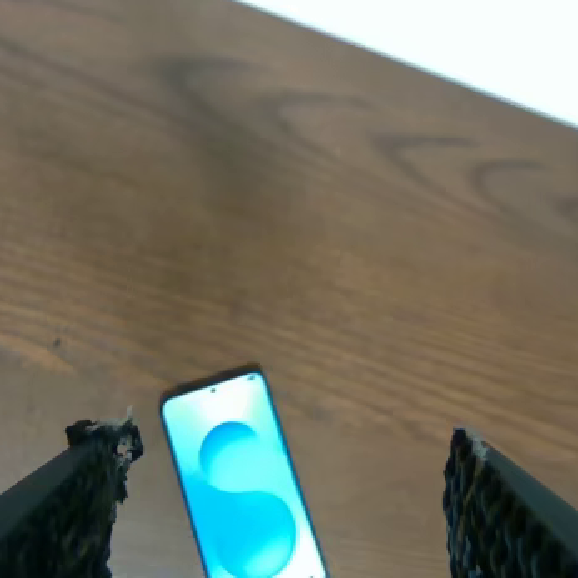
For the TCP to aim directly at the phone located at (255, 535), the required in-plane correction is 2 cm left and 23 cm down.
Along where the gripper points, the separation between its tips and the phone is 17 cm.
